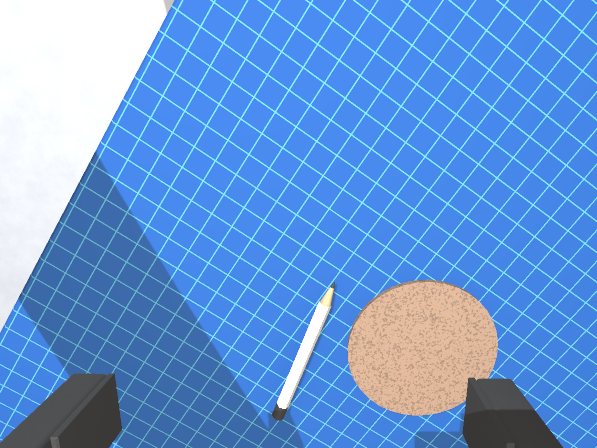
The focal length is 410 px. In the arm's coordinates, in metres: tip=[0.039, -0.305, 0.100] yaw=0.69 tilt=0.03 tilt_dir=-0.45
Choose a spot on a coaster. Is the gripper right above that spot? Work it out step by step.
Coaster: pixel (421, 347)
Going straight down, the gripper lands at: (306, 264)
Gap right in the image ≈ 0.072 m
Gap up in the image ≈ -0.054 m
Image right, in the arm's axes = (cos(yaw), sin(yaw)) = (cos(0.69), sin(0.69)) = (0.771, 0.637)
Image up, in the arm's axes = (-sin(yaw), cos(yaw)) = (-0.637, 0.771)
Move = gap right · image right + gap up · image up = 0.072 · (0.771, 0.637) + (-0.054) · (-0.637, 0.771) = (0.090, 0.004) m
Target = tip + move = (0.039, -0.305) + (0.090, 0.004) = (0.129, -0.301) m
Distance to move = √(0.090² + 0.004²) = 0.090 m
Lined up (within 0.02 m)? 0.090 ≥ 0.02, so no
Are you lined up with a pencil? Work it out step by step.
Pencil: pixel (303, 355)
Going straight down, the gripper lands at: (306, 264)
Gap right in the image ≈ -0.002 m
Gap up in the image ≈ -0.058 m
Image right, in the arm's axes = (cos(yaw), sin(yaw)) = (cos(0.69), sin(0.69)) = (0.771, 0.637)
Image up, in the arm's axes = (-sin(yaw), cos(yaw)) = (-0.637, 0.771)
Move = gap right · image right + gap up · image up = -0.002 · (0.771, 0.637) + (-0.058) · (-0.637, 0.771) = (0.035, -0.046) m
Target = tip + move = (0.039, -0.305) + (0.035, -0.046) = (0.074, -0.351) m
Distance to move = √(0.035² + (-0.046)²) = 0.058 m
Lined up (within 0.02 m)? 0.058 ≥ 0.02, so no
